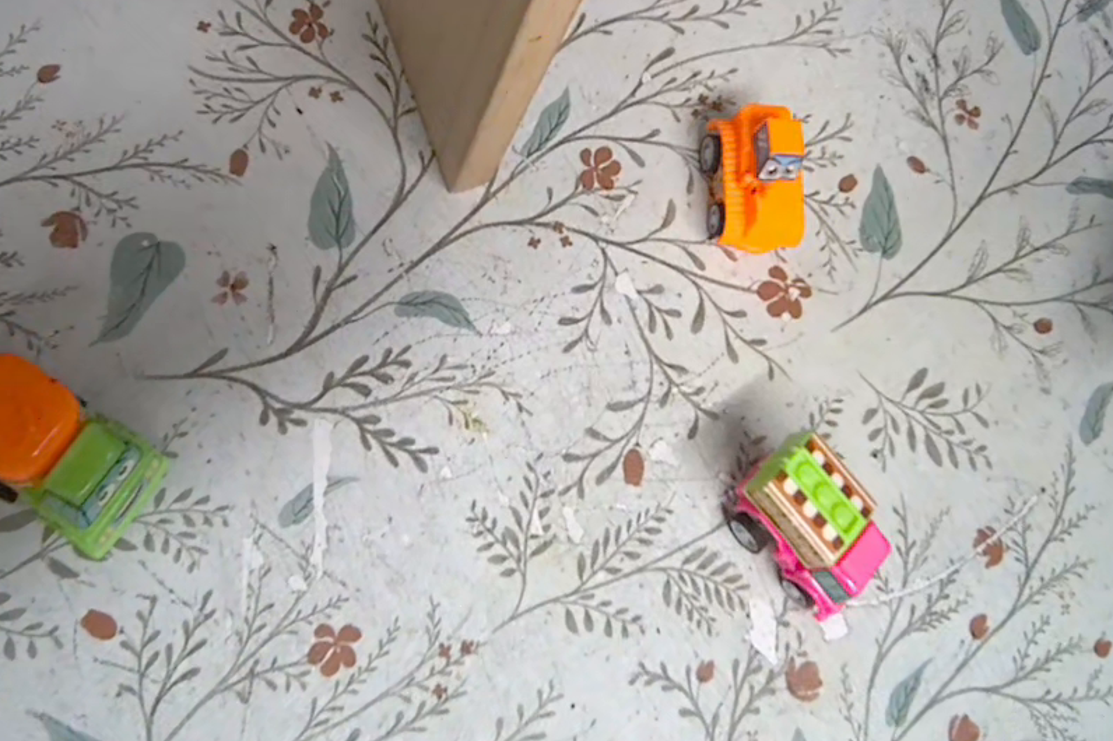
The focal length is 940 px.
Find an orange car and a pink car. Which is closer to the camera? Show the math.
Orange car: pixel (755, 147), depth ≈ 30.8 cm
Pink car: pixel (801, 508), depth ≈ 27.1 cm
Depths: 27.1 < 30.8
Closer to the camera: pink car
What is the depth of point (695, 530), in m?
0.30
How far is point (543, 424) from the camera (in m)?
0.29
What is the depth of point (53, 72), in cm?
28.8
